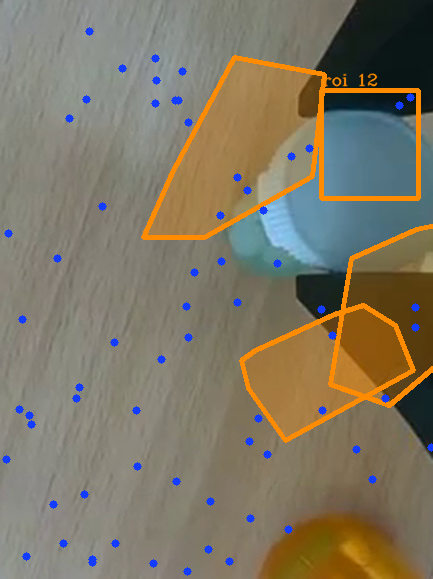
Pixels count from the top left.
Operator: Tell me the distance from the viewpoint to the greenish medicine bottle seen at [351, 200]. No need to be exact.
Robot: 95 mm
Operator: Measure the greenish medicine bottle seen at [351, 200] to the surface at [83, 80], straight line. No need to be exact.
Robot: 83 mm
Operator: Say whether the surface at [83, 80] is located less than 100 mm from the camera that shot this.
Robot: no
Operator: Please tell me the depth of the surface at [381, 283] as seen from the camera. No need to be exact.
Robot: 84 mm
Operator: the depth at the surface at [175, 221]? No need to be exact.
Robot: 156 mm
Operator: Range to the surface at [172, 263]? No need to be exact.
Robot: 157 mm
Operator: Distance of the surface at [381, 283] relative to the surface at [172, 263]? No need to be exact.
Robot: 80 mm
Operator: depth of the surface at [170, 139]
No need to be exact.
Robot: 155 mm
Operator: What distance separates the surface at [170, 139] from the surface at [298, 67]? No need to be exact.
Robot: 37 mm
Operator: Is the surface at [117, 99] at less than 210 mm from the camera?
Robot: yes
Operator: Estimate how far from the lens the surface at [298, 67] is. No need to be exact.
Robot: 158 mm
